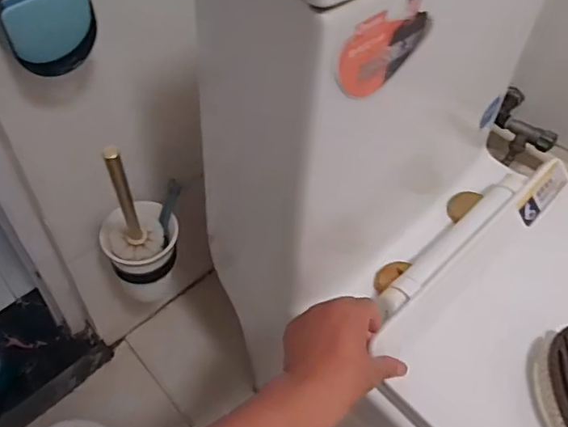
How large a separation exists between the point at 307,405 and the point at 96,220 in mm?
433

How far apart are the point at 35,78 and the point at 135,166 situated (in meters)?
0.22

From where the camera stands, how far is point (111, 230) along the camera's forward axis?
0.67 m

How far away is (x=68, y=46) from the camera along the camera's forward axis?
460 millimetres

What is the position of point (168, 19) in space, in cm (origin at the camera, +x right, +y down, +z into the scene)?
(-14.4, -24.1, 59.4)

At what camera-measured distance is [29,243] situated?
687 millimetres

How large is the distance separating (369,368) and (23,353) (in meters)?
0.65

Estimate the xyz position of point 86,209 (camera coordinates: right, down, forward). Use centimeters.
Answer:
(-27.3, -0.5, 67.3)

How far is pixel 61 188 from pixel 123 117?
12.1 cm

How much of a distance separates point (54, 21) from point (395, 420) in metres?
0.47

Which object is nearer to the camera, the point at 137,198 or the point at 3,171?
the point at 3,171

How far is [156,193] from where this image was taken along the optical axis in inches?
28.50

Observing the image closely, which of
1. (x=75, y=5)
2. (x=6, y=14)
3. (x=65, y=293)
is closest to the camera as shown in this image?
(x=6, y=14)

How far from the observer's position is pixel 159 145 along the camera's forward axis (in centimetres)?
69.1

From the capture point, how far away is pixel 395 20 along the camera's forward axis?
0.33m

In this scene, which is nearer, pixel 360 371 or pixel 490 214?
pixel 360 371

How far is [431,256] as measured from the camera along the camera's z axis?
1.851 feet

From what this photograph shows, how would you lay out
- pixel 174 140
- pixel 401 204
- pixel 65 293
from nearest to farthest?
1. pixel 401 204
2. pixel 174 140
3. pixel 65 293

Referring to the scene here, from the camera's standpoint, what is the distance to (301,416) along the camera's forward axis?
1.242 feet

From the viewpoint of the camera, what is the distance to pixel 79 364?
85.7cm

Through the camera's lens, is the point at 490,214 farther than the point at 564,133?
No

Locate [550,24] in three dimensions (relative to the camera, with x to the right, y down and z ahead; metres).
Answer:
(0.415, -0.301, 0.825)

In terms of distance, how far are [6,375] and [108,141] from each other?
460 millimetres
